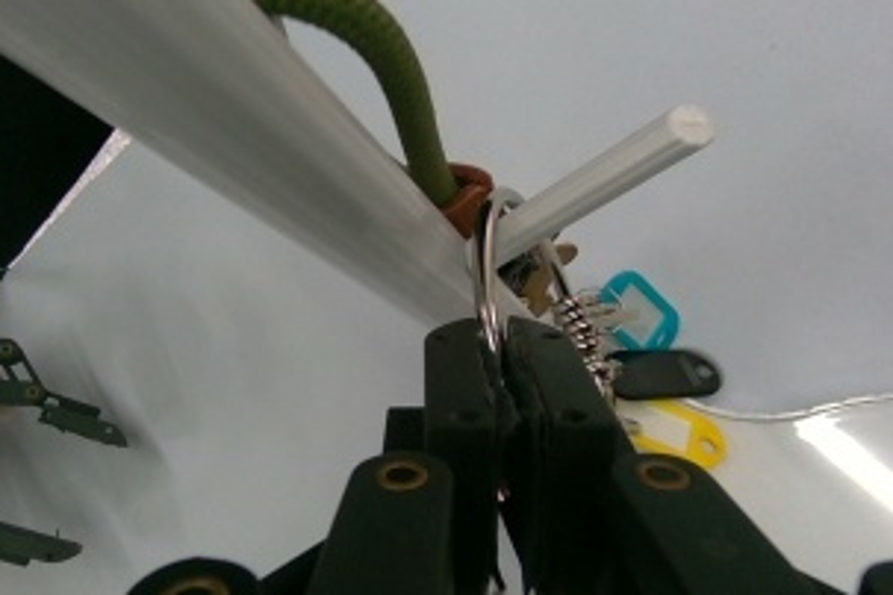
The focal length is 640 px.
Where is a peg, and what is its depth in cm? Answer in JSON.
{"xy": [617, 166], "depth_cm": 9.4}
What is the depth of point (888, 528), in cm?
19.2
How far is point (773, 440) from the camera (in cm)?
20.9
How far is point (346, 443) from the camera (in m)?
0.285
